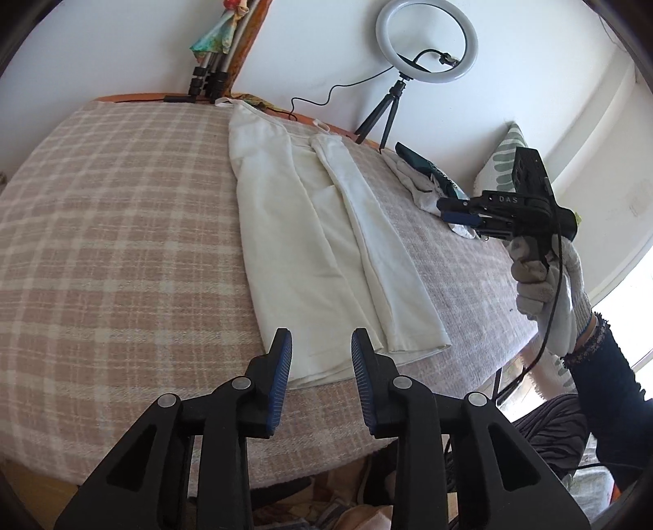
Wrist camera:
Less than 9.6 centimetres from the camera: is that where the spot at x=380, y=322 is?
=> nope
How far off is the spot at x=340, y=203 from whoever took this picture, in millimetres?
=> 312 millimetres
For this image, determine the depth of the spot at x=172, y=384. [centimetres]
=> 12.4 centimetres
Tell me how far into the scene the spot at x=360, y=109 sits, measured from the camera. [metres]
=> 0.557 metres
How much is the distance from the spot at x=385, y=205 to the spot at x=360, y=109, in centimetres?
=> 35.8 centimetres
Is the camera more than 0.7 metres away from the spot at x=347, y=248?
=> nope
